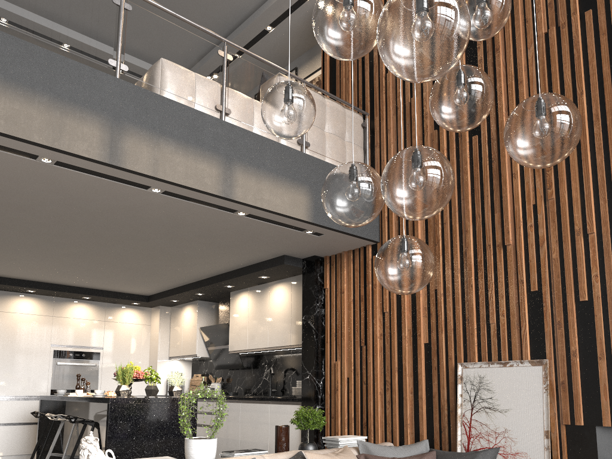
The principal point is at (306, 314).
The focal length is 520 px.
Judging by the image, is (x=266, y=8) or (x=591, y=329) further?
(x=266, y=8)

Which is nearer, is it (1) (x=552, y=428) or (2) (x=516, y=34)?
(1) (x=552, y=428)

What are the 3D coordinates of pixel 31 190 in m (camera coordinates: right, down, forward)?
(-1.98, -0.90, 3.78)

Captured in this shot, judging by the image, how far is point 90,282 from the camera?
7032 mm

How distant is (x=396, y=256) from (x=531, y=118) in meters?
0.64

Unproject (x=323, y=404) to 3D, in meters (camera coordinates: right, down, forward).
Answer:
(0.18, 0.93, 5.39)

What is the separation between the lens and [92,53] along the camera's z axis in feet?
11.2

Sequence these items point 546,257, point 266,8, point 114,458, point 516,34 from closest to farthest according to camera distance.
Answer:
point 114,458 → point 546,257 → point 516,34 → point 266,8

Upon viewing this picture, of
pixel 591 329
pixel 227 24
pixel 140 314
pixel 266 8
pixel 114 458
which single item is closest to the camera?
pixel 114 458

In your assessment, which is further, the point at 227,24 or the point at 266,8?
the point at 227,24

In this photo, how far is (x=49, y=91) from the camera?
313cm

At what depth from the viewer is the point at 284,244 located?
512 cm

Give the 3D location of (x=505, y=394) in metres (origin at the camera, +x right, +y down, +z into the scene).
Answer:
(1.48, 0.59, 3.88)

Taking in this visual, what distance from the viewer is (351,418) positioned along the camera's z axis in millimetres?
5073

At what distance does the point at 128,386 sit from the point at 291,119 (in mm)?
3911

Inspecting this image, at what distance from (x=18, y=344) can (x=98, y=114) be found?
16.1 ft

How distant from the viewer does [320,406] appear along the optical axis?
5.36m

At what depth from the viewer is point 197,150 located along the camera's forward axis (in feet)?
12.4

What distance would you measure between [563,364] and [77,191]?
367cm

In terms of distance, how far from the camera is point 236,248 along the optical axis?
17.4ft

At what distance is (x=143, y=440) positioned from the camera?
16.1 feet

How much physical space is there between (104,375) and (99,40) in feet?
17.8

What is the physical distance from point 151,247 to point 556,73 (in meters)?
3.84
